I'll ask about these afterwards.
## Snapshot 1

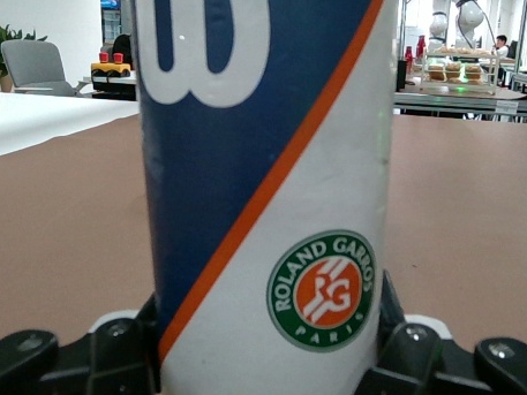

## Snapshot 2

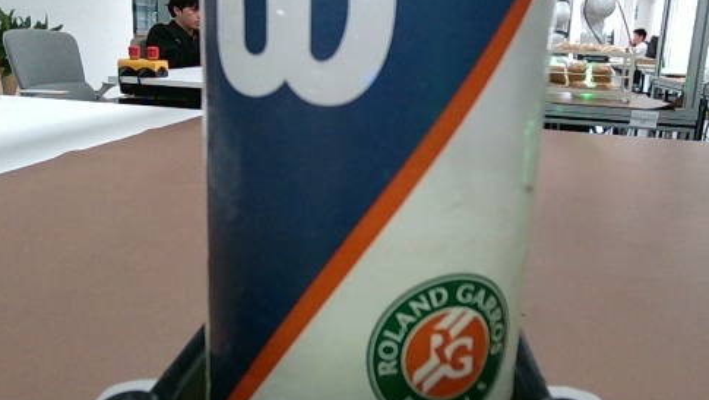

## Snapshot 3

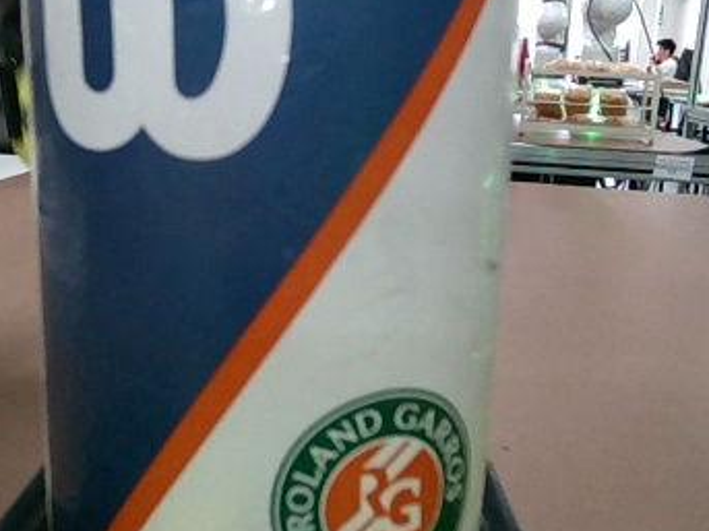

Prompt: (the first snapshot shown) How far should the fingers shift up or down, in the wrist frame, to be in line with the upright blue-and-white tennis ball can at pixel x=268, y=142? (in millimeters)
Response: 67 millimeters up

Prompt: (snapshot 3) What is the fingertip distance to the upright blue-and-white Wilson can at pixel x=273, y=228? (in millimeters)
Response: 93 millimeters

